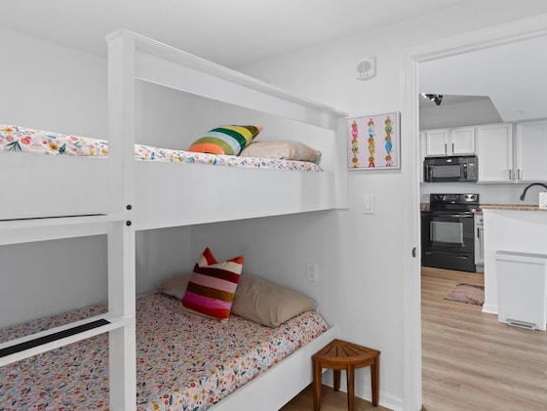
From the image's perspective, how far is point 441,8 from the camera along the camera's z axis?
2.09 meters

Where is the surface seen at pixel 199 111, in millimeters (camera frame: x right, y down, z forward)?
(-668, -844, 3338)

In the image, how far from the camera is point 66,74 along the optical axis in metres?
2.61

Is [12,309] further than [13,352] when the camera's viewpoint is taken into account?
Yes

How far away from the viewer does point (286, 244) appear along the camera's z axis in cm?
282

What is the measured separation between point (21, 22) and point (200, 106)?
55.9 inches

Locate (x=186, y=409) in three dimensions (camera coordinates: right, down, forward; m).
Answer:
(-0.36, 0.85, 1.55)

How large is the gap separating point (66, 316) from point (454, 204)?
212 inches

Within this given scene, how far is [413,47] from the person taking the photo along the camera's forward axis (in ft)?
7.16

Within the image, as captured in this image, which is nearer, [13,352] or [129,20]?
[13,352]

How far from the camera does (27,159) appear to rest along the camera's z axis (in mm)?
1036

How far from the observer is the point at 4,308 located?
234 cm

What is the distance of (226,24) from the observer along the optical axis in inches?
89.9

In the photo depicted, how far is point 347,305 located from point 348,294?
7cm

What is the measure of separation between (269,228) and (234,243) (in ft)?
1.31

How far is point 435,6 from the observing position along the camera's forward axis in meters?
2.07

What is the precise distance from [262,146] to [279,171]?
359 mm

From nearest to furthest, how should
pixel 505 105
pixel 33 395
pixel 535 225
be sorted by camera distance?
pixel 33 395
pixel 535 225
pixel 505 105

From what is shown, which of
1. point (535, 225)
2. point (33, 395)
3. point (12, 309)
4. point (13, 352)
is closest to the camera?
point (13, 352)

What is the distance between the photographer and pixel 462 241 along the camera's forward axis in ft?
18.2

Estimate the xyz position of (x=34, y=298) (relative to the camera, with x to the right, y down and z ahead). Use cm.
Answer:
(-161, 62, 248)

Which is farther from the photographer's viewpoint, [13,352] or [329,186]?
[329,186]

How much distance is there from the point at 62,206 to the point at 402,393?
218 centimetres
